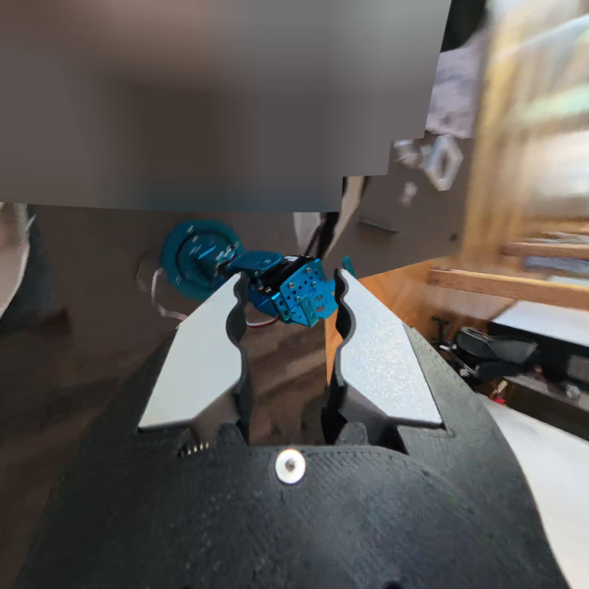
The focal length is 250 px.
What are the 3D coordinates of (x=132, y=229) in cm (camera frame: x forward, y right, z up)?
(37.4, -24.5, 9.8)

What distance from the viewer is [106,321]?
0.379 meters

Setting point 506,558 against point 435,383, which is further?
point 435,383

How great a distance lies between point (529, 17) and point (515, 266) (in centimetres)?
373.5

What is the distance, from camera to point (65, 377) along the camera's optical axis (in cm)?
120.3

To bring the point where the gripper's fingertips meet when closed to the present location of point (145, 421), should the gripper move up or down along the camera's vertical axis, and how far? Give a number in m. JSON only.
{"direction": "down", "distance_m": 0.045}

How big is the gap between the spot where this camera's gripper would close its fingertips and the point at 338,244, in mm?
493

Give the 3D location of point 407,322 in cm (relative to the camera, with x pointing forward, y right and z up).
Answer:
(297.4, 135.7, -34.1)

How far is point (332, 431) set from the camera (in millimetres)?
2322

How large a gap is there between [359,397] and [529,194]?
623.1 cm

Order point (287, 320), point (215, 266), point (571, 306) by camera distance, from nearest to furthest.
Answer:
point (287, 320)
point (215, 266)
point (571, 306)

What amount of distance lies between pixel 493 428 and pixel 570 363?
586.9 centimetres

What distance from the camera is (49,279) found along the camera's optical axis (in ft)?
1.094

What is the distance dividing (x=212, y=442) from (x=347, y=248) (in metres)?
0.617

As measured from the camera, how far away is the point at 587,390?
3.855 m

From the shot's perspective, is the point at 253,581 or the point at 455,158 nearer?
the point at 253,581

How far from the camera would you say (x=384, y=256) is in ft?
2.411

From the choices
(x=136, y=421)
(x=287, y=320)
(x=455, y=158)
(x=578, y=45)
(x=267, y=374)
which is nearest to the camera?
(x=136, y=421)

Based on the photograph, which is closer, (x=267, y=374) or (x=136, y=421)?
(x=136, y=421)

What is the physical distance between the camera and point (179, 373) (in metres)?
0.075

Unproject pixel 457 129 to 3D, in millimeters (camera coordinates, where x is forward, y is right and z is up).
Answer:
(798, 526, 533)

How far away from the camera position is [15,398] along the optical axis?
1.112m

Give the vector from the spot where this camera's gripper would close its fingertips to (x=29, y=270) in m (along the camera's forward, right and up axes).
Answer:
(0.168, -0.343, 0.018)

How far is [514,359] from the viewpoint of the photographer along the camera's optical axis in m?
2.552

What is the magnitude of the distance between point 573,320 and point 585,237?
1.565 meters

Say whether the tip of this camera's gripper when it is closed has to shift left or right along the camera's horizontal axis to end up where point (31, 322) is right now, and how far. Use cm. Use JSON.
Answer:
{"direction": "left", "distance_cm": 37.9}

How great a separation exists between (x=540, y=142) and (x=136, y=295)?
20.076ft
